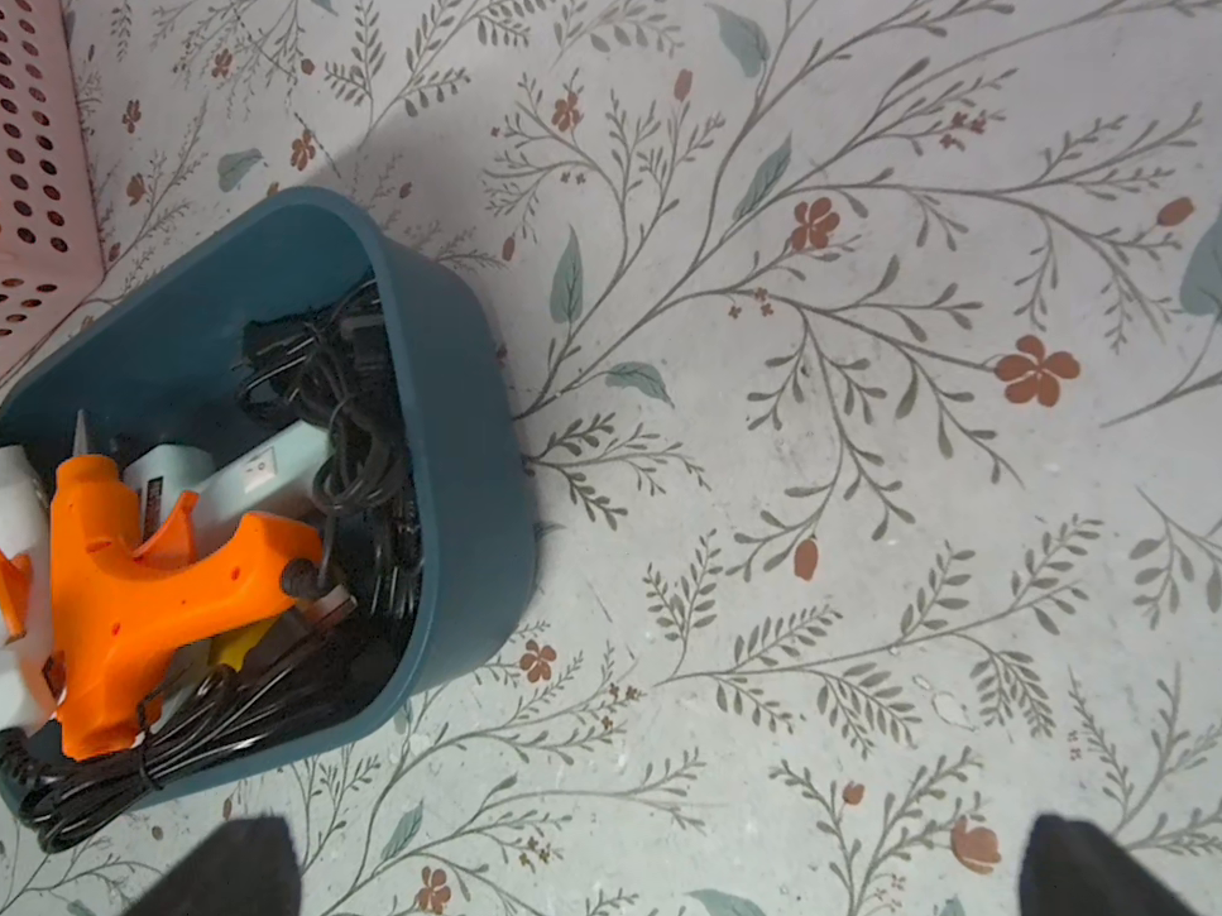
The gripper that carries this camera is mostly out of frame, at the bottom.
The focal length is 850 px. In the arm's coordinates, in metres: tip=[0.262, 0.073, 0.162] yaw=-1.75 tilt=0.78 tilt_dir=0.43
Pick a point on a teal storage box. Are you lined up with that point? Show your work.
Teal storage box: pixel (148, 372)
Where the gripper would land if lowered vertically: (945, 676)
Error right in the image ≈ -0.311 m
Error up in the image ≈ 0.096 m
Image right, in the arm's axes = (cos(yaw), sin(yaw)) = (cos(-1.75), sin(-1.75)) = (-0.178, -0.984)
Image up, in the arm's axes = (-sin(yaw), cos(yaw)) = (0.984, -0.178)
Move = error right × image right + error up × image up = -0.311 × (-0.178, -0.984) + 0.096 × (0.984, -0.178) = (0.150, 0.289) m
Target = tip + move = (0.262, 0.073) + (0.150, 0.289) = (0.412, 0.362) m
Distance to move = √(0.150² + 0.289²) = 0.326 m
Lined up (within 0.02 m)? 0.326 ≥ 0.02, so no
